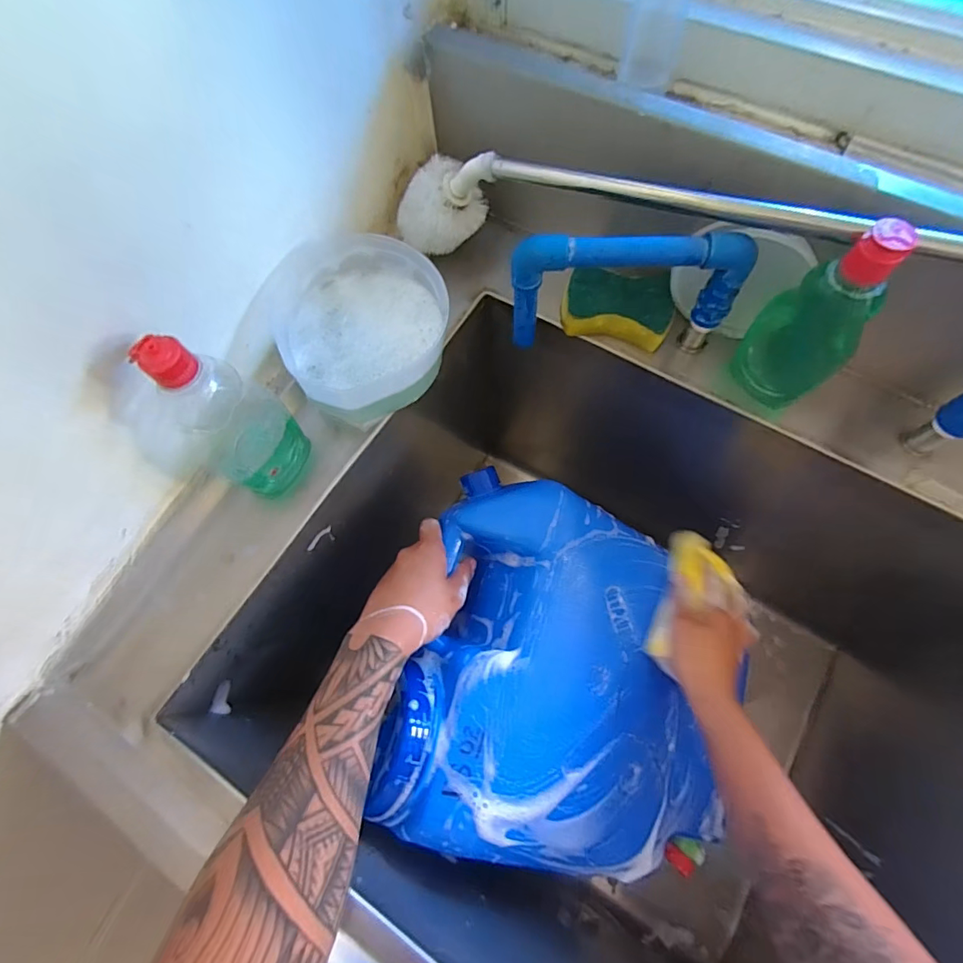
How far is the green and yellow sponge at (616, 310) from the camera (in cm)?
45.6
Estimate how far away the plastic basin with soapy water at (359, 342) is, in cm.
42.8
